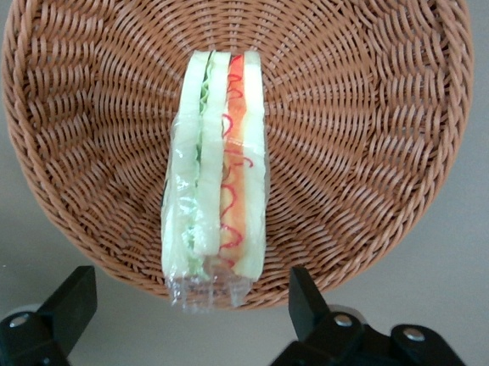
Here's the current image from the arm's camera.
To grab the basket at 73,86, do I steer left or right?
left
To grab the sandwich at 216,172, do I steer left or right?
right
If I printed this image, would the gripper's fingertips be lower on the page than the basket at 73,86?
yes
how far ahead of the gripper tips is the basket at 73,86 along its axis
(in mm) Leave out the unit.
94
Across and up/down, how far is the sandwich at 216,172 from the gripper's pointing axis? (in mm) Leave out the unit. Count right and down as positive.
(11, -48)
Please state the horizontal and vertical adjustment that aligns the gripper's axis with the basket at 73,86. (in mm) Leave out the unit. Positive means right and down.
(-94, -97)
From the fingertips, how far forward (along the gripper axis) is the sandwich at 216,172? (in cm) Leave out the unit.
1.6
